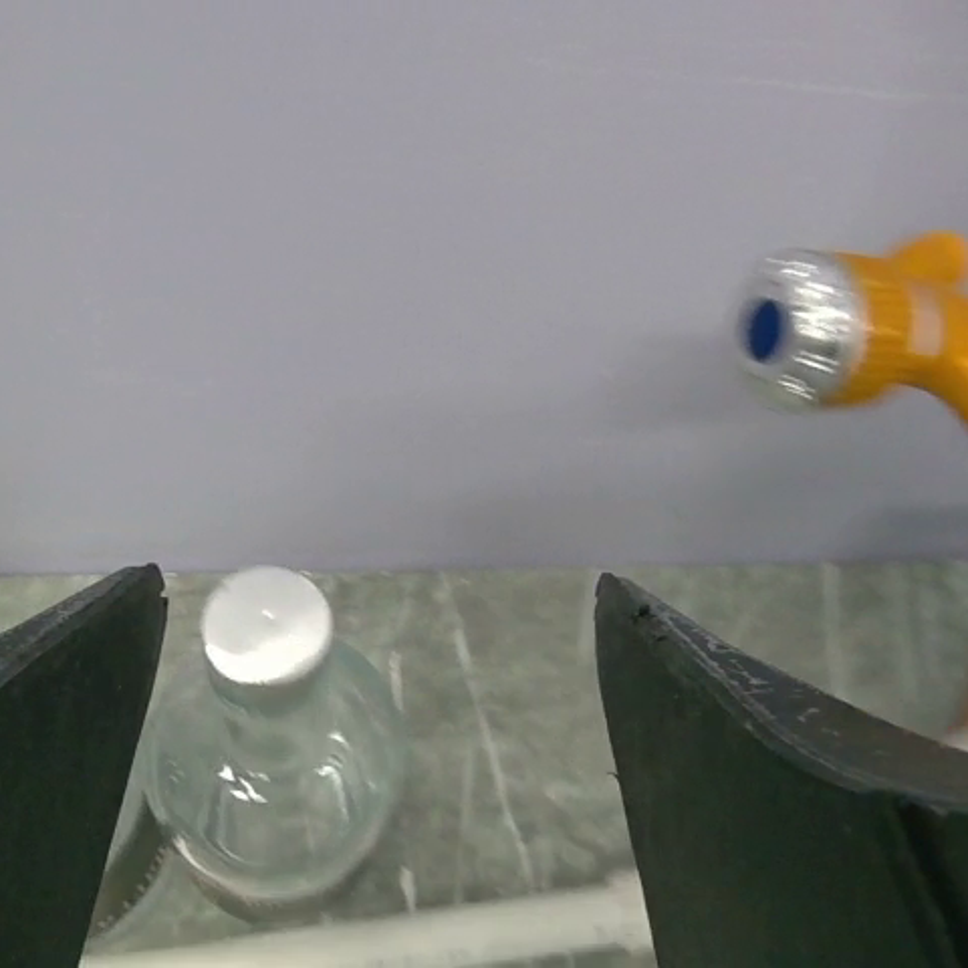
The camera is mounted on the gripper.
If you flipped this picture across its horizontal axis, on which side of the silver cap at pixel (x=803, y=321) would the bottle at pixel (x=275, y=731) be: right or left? left
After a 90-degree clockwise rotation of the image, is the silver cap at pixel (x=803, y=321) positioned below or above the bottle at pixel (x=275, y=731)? below
